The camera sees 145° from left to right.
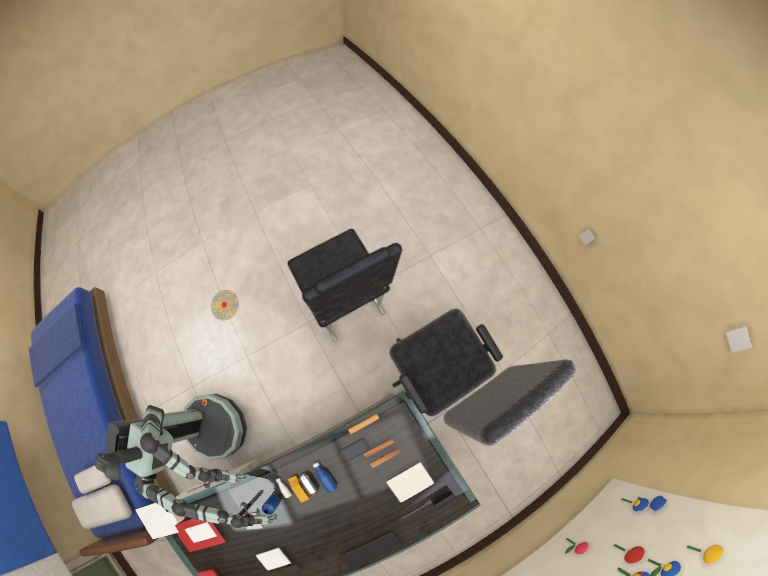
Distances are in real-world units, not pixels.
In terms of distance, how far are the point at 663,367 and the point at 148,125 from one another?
21.528 feet

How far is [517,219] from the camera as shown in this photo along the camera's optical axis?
2736 mm

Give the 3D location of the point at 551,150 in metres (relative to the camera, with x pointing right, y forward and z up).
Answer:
(1.309, 1.957, 1.075)

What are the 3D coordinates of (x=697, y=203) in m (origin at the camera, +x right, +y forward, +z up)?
(1.844, 1.049, 0.497)

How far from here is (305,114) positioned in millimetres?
3080

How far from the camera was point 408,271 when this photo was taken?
2.602 m

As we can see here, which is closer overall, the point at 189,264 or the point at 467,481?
the point at 467,481

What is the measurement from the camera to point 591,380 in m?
2.425

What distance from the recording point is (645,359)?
188.8 centimetres

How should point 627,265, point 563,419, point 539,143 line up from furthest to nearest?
point 563,419 → point 539,143 → point 627,265

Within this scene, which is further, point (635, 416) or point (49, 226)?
point (49, 226)

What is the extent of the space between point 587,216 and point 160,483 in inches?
163.87

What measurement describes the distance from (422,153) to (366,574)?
412.9 cm

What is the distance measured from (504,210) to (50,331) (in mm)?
4776

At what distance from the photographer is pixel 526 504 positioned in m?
2.056

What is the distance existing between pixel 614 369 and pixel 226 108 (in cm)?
536.4

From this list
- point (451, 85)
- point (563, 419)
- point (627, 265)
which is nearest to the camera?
point (627, 265)

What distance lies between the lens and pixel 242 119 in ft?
9.926

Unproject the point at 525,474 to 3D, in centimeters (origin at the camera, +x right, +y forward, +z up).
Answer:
(125.8, 214.5, -165.8)

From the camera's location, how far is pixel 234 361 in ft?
7.446

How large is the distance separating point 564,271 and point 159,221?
412.5 centimetres

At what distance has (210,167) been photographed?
279.7 centimetres

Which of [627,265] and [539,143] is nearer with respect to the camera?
[627,265]
